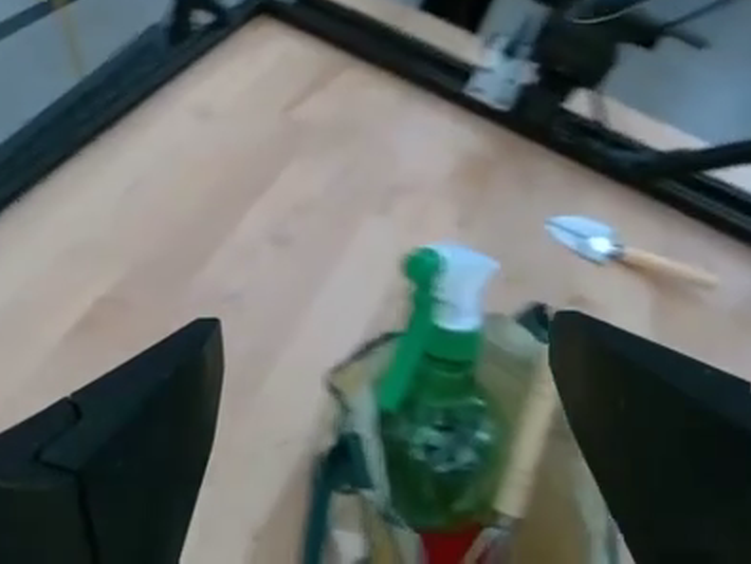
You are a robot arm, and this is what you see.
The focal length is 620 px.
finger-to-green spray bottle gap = 228 mm
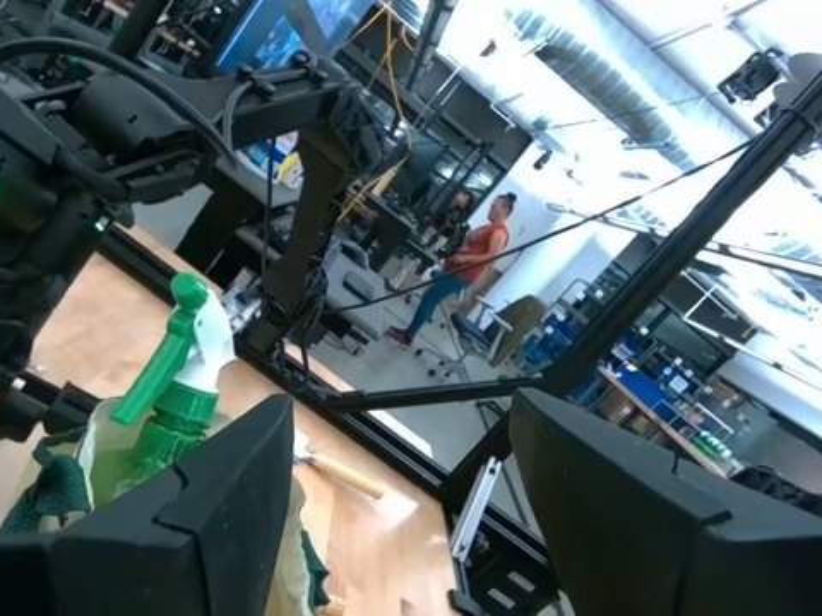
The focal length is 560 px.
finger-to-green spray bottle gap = 197 mm
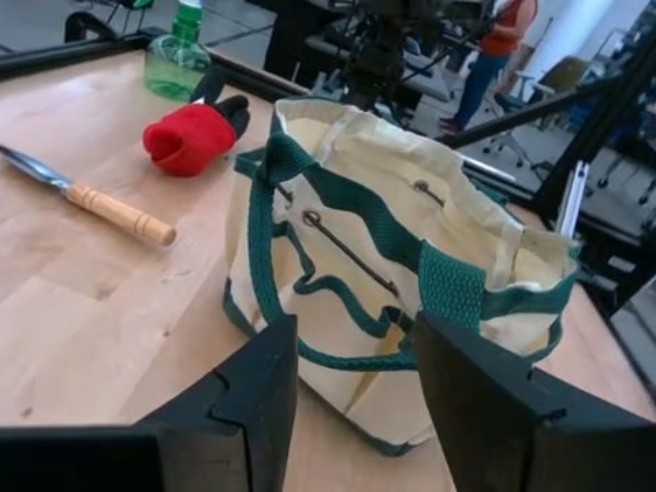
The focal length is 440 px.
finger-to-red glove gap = 351 mm
